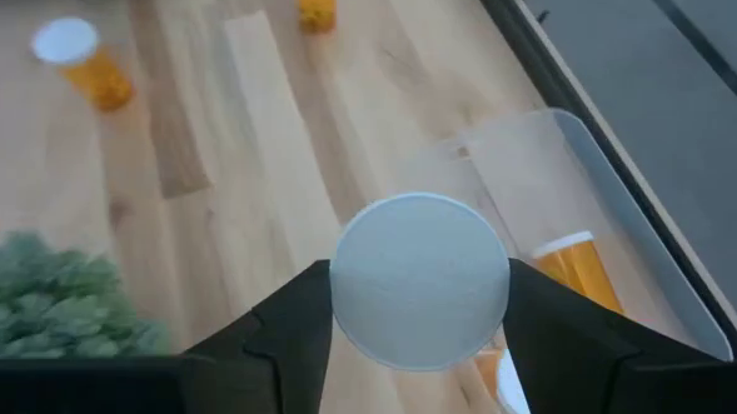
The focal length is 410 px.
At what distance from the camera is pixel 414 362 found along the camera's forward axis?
10.3cm

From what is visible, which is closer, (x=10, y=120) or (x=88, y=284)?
(x=88, y=284)

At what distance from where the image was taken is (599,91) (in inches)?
59.82

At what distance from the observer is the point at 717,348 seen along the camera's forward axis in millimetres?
296

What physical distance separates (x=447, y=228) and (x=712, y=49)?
2.177 meters

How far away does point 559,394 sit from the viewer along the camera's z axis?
0.239 feet

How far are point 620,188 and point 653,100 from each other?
59.07 inches

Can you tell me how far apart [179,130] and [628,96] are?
1.668 m

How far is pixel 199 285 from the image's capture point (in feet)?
1.040

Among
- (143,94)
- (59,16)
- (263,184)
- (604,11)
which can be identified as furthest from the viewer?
(604,11)

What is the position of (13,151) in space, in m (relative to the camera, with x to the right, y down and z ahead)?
(-0.311, -0.048, 0.360)

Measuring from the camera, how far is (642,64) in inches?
62.24

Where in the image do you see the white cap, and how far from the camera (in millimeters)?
[419,280], 101 millimeters

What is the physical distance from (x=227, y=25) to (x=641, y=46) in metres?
1.803

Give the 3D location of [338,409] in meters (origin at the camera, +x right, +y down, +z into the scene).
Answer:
(-0.021, 0.143, 0.286)

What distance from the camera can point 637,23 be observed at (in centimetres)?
167.4

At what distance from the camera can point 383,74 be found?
0.404m

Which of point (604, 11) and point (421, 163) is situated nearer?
point (421, 163)
